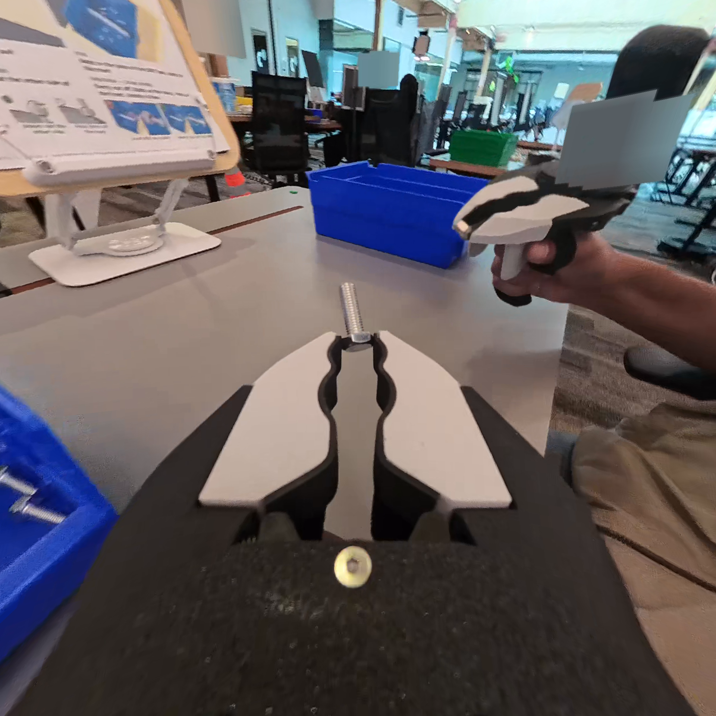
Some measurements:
which farther the steel bolt located at 352,317 vs the spot at 138,211	spot at 138,211
the counter located at 155,348 distance from lens (centimetres)	30
the spot at 267,129 camera range (centimetres)	247
depth difference (the spot at 260,183 farther than the spot at 640,516) (centimetres)	333
the spot at 82,351 depth (centimetres)	29
